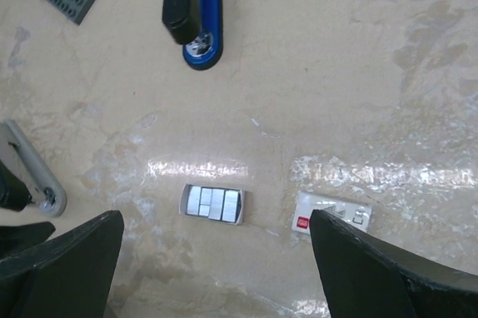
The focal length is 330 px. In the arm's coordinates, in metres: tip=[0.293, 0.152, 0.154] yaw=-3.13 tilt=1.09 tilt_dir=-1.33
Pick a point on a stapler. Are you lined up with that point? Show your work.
Stapler: at (20, 181)
Spot straight below the gripper: (282, 225)
Error right in the picture ≈ -0.256 m
Error up in the picture ≈ 0.045 m
Picture right, in the arm's axes = (cos(yaw), sin(yaw)) = (cos(-3.13), sin(-3.13)) = (-1.000, -0.012)
Picture up, in the arm's axes = (-sin(yaw), cos(yaw)) = (0.012, -1.000)
Move = error right * picture right + error up * picture up = -0.256 * (-1.000, -0.012) + 0.045 * (0.012, -1.000) = (0.257, -0.042) m
Target = tip + move = (0.293, 0.152) + (0.257, -0.042) = (0.550, 0.110) m
Distance to move = sqrt(0.257^2 + (-0.042)^2) = 0.260 m
Lined up (within 0.02 m)? 0.260 >= 0.02, so no
